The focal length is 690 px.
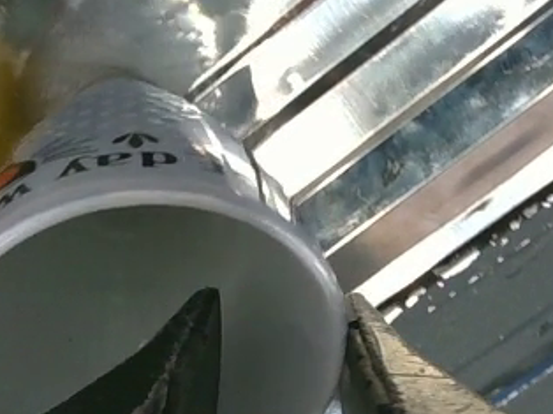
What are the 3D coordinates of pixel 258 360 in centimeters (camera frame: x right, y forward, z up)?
(-0.4, 13.8, -3.1)

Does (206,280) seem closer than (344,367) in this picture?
No

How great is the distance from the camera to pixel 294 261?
0.118m

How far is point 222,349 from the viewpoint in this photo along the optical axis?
14.4cm

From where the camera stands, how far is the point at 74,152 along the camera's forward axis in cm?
11.5

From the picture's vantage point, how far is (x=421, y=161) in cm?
20.6

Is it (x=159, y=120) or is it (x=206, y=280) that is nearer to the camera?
(x=159, y=120)

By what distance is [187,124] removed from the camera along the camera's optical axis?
0.133m

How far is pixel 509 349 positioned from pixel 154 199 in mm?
186

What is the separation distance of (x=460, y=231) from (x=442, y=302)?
0.027 metres

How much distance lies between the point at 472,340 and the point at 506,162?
68 mm

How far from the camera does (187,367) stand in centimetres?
10.2

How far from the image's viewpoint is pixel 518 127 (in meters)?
0.207

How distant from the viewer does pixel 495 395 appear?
25.4 centimetres

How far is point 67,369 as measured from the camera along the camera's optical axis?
142 mm

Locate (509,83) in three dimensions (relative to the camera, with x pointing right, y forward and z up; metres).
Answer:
(0.067, 0.200, 0.036)

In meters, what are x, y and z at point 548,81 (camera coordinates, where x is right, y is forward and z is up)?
(0.080, 0.202, 0.037)

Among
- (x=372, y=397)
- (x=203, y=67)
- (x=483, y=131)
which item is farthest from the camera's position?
(x=483, y=131)

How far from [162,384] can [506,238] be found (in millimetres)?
160

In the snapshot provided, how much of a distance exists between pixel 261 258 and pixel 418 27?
86 mm

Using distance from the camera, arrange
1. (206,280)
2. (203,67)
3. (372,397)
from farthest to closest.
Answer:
(203,67) > (206,280) > (372,397)

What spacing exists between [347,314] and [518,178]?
11.2cm

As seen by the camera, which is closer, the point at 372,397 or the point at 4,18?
the point at 372,397
